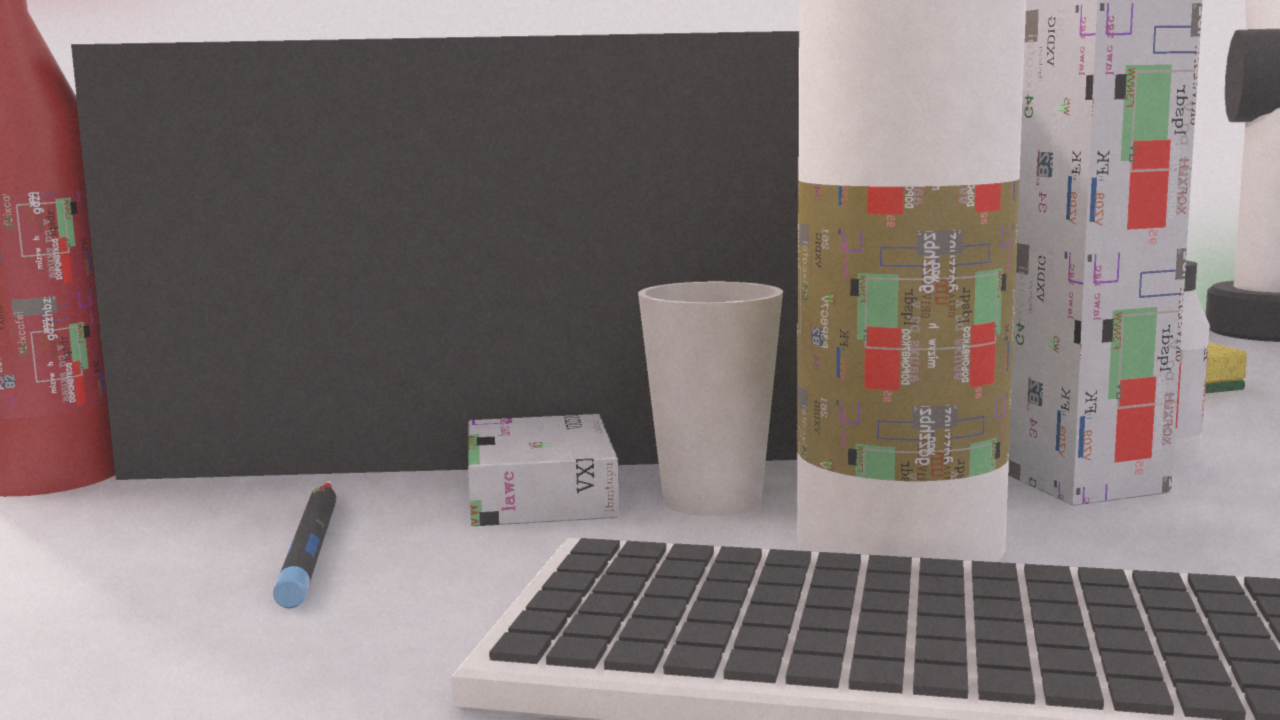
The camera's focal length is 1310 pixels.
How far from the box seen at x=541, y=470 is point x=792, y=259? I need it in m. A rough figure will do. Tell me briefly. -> 0.18 metres or so.
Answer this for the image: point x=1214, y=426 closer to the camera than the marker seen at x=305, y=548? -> No
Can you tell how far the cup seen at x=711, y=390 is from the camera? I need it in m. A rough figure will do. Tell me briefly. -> Depth: 0.58 metres.
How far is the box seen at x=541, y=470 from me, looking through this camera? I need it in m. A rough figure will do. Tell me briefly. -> Close to 0.59 metres.
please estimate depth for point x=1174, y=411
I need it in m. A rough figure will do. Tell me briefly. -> Its depth is about 0.61 metres.
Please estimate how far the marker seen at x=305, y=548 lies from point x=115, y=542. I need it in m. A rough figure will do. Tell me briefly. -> approx 0.11 metres
